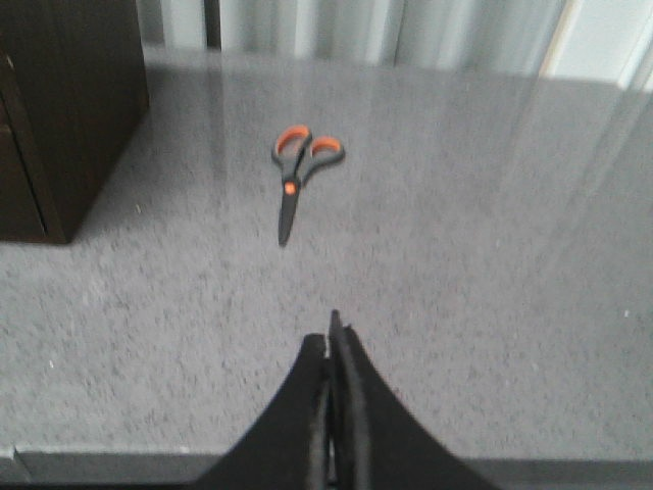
Determine whether the spot at pixel (x=211, y=277) is located at a distance greater than 100 centimetres from the camera. Answer yes or no. Answer: No.
Who is nearer to the camera, the spot at pixel (x=365, y=451) or the spot at pixel (x=33, y=448)? Answer: spot at pixel (x=365, y=451)
Identify whichever of the spot at pixel (x=145, y=140) and the spot at pixel (x=469, y=83) lies farther from the camera. Answer: spot at pixel (x=469, y=83)
